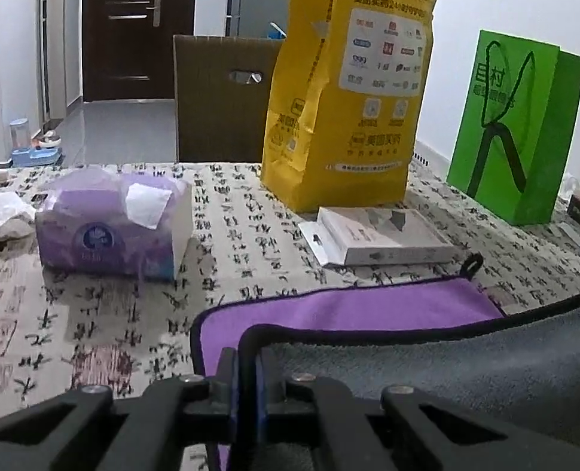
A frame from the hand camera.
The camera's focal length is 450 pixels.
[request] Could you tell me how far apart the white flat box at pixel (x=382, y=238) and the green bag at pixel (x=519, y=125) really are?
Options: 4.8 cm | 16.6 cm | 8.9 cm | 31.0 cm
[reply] 31.0 cm
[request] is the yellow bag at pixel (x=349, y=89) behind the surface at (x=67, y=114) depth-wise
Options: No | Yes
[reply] No
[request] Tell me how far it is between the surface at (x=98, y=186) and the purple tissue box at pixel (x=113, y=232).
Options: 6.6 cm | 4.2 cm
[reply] 4.2 cm
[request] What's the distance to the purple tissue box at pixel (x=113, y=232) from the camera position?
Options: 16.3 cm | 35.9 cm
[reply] 35.9 cm
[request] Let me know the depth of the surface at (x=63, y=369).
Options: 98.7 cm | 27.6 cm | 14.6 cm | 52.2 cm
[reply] 27.6 cm
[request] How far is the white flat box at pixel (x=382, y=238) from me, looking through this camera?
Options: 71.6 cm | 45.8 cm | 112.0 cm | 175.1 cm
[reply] 45.8 cm
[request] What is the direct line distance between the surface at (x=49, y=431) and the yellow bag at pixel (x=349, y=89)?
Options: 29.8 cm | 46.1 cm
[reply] 46.1 cm
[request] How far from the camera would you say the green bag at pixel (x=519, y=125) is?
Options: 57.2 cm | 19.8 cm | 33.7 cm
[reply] 57.2 cm
